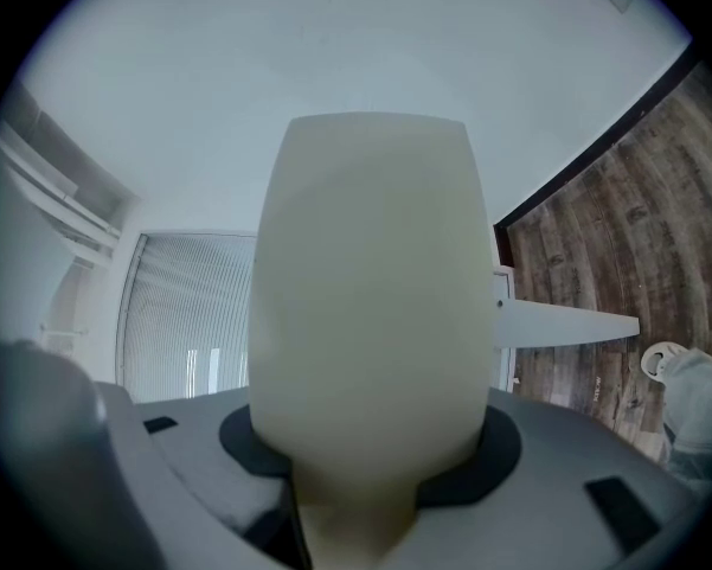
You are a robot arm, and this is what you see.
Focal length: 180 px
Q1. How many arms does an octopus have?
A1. Eight

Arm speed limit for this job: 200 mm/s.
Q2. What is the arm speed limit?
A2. 200 mm/s

Q3. Based on this photo, what's the distance between the point at column 365, row 287 and the spot at pixel column 416, row 155 (millimetres)? Reply in plain English.
A3. Just about 62 mm.

Q4. Taking the spot at pixel column 283, row 322 as the reference, how far behind it is the spot at pixel column 502, row 171 in depth (millimetres)? Reply in plain English.
A4. It's 472 mm farther away.

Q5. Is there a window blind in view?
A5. Yes, on the left.

Q6. Can you tell if the spot at pixel column 374, row 157 is closer to the camera than the spot at pixel column 228, row 354? Reply YES or NO.
A6. YES

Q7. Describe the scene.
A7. A fisheye view shows a gripper in a room with pale walls and a wood-look floor. A large, smooth off-white piece fills the middle of the view. A window with closed blinds is on the left, and a tapered white piece and some pale fabric are on the right.

Q8. What's the distance to the point at column 365, row 287 from the camera position (millimetres)? Reply in plain English.
A8. I'd say 59 mm.

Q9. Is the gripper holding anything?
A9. No object is clearly held.

